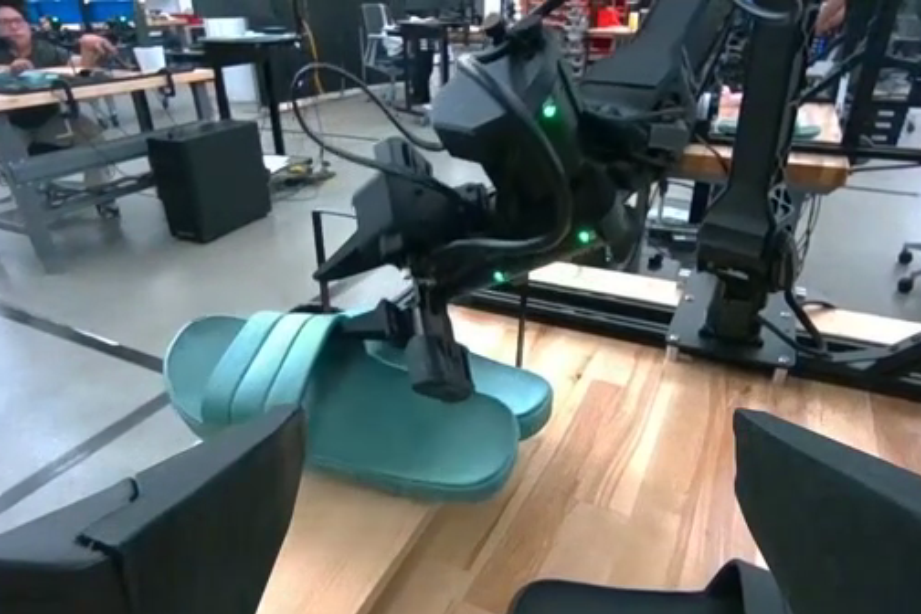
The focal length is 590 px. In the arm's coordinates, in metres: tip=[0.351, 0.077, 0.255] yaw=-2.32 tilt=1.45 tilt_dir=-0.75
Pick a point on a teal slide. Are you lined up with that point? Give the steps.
Teal slide: at (426, 448)
Going straight down, the gripper lands: below the picture
Error right in the picture ≈ -0.046 m
Error up in the picture ≈ 0.239 m
Picture right, in the arm's axes = (cos(yaw), sin(yaw)) = (cos(-2.32), sin(-2.32)) = (-0.681, -0.732)
Picture up, in the arm's axes = (-sin(yaw), cos(yaw)) = (0.732, -0.681)
Move = error right · picture right + error up · picture up = -0.046 · (-0.681, -0.732) + 0.239 · (0.732, -0.681) = (0.206, -0.129) m
Target = tip + move = (0.351, 0.077) + (0.206, -0.129) = (0.557, -0.052) m
Length of the move = √(0.206² + (-0.129)²) = 0.243 m
Lined up (within 0.02 m)? 0.243 ≥ 0.02, so no
